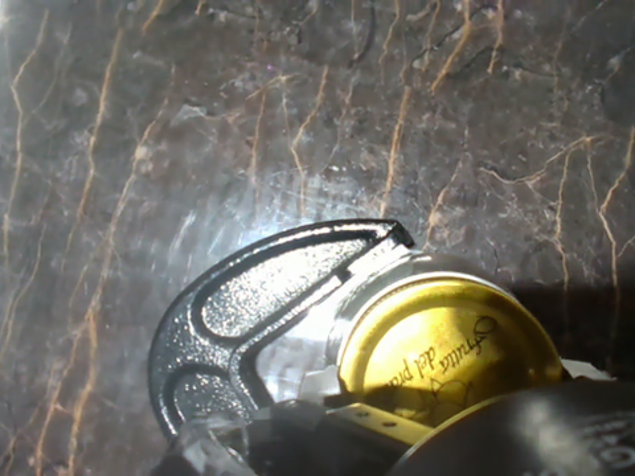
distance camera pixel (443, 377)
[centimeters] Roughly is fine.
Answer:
18
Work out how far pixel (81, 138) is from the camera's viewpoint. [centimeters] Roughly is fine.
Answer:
30
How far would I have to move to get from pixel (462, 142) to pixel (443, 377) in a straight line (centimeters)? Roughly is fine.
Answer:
14
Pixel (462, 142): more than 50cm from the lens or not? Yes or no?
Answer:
No.
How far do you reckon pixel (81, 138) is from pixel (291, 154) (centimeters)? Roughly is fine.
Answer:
11
